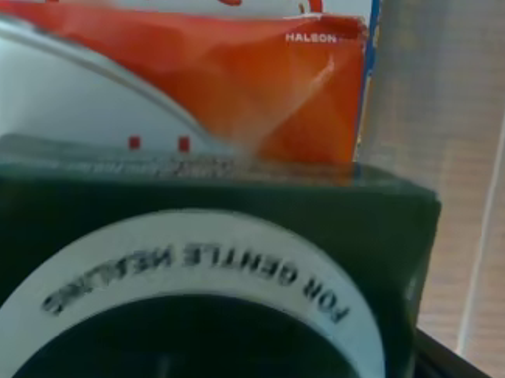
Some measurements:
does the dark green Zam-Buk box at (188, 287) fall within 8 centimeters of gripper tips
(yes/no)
yes

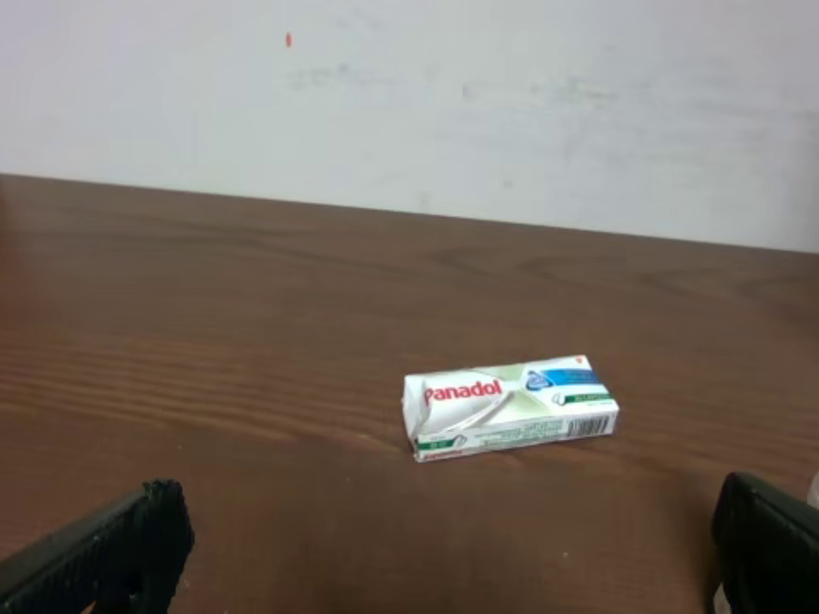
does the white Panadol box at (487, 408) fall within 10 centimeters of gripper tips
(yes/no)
no

